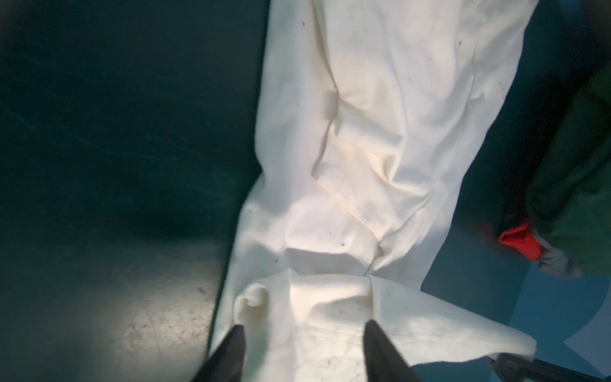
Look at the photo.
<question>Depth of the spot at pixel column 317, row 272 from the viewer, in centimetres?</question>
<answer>Maybe 15.7 cm.</answer>
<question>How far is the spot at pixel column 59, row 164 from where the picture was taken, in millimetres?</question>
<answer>About 88 mm from the camera.</answer>
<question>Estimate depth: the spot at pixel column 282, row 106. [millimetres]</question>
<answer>I'd estimate 123 mm.</answer>
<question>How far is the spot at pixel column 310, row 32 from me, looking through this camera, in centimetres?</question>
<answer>It's about 12.3 cm away.</answer>
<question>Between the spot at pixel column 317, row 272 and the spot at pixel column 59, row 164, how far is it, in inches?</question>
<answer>About 5.8 in.</answer>
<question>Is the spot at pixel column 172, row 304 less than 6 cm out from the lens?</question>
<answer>No</answer>
